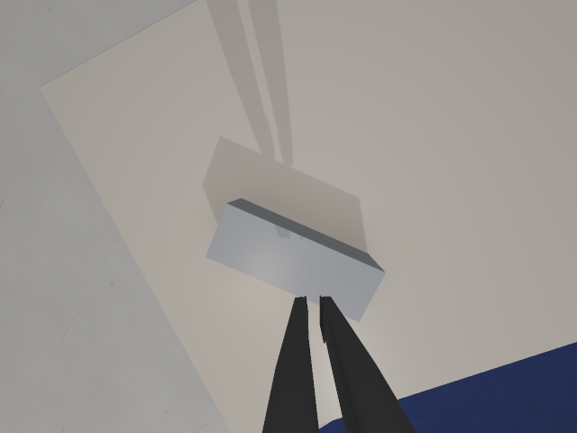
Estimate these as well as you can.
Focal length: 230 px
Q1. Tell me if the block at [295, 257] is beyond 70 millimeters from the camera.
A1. Yes

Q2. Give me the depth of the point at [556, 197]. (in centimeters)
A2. I'd say 18.4 centimeters.

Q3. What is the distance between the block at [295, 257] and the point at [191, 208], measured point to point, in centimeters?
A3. That's roughly 10.2 centimeters.

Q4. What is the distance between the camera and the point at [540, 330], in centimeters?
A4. 20.3 centimeters.

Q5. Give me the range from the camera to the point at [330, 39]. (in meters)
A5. 0.171 meters, roughly.

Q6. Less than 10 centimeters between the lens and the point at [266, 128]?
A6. No

